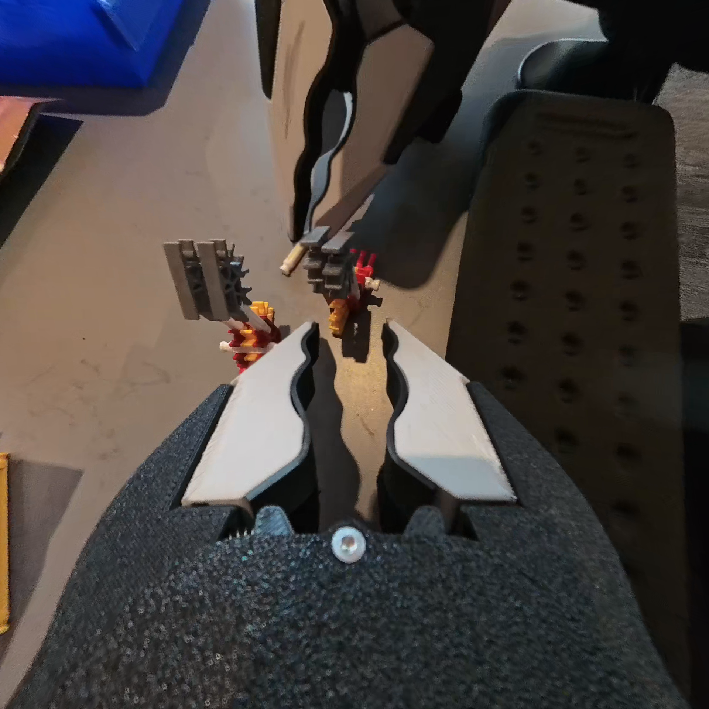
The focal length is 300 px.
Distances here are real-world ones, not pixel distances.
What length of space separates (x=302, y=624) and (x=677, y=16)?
0.32 m

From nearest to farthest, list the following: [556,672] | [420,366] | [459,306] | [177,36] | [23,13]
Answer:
[556,672], [420,366], [459,306], [23,13], [177,36]

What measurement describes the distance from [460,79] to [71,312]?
0.805 feet

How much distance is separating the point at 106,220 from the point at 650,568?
342 millimetres

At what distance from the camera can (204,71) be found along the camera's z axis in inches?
9.15

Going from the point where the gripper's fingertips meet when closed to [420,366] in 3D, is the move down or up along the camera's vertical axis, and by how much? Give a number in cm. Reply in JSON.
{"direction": "down", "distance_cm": 2.0}

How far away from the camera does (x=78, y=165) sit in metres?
0.22

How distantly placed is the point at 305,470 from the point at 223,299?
0.07 metres

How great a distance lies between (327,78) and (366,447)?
0.17 m

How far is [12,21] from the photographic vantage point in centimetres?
20.0

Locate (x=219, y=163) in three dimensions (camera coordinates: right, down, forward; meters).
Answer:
(-0.094, -0.133, 0.207)

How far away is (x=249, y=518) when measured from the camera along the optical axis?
2.50 inches

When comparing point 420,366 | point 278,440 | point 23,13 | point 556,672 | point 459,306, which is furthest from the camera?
point 23,13

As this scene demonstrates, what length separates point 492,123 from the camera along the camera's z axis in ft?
0.56

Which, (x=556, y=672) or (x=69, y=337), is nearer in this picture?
(x=556, y=672)

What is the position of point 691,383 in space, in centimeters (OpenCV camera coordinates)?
(18.1, 1.5, 16.0)

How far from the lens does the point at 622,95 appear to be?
181mm

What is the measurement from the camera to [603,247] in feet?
0.47

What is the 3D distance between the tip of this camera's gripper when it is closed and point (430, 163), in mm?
123

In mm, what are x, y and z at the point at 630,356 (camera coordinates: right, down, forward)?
(121, 1, 130)

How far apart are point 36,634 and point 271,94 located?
0.28 meters

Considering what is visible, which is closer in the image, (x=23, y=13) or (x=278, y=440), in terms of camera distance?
(x=278, y=440)

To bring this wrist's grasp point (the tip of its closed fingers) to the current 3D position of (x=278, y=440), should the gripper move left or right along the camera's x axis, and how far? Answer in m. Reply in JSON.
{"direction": "left", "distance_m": 0.019}

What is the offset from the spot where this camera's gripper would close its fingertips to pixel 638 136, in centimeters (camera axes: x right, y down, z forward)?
(15.1, -10.1, 0.7)

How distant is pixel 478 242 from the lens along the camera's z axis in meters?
0.15

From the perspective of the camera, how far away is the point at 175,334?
0.582 ft
